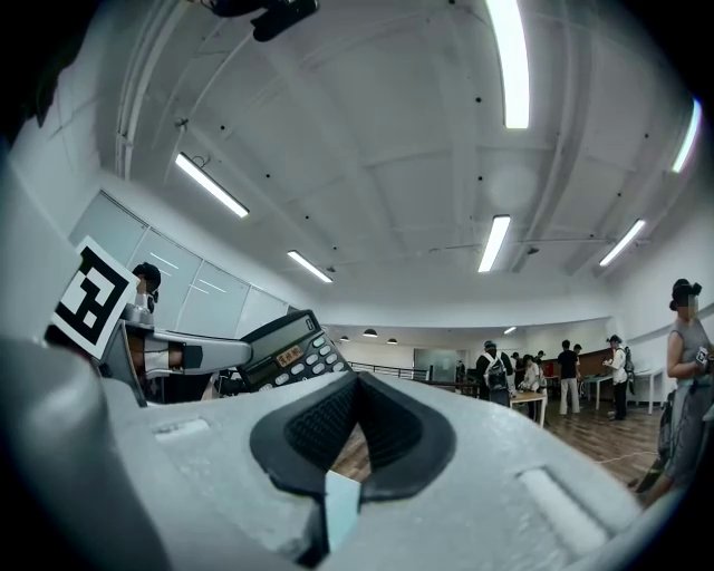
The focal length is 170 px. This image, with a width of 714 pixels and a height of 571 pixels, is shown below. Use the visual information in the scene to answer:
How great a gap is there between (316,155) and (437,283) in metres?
3.593

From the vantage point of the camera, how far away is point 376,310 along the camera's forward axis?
4.188 metres

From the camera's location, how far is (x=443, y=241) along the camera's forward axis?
10.214 ft

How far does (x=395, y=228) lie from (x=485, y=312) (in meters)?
2.669

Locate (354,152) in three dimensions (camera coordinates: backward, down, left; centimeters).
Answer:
(-192.2, -184.5, 8.0)

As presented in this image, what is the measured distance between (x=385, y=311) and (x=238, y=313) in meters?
3.259

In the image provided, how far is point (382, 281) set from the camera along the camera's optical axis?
4451mm

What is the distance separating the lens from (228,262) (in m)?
2.730

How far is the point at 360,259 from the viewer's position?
4.173 meters

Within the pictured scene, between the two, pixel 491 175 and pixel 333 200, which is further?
pixel 333 200

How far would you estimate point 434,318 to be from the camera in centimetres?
357.8

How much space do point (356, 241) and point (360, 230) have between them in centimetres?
36.5

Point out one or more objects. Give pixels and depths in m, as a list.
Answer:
- calculator (285, 350): 0.187 m

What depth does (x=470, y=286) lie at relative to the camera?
138.42 inches

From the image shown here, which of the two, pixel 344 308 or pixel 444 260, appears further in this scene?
pixel 344 308

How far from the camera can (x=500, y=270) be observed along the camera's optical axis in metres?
3.315

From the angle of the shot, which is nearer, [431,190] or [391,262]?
[431,190]

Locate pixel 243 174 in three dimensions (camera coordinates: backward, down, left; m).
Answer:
(-2.165, -1.897, 1.940)
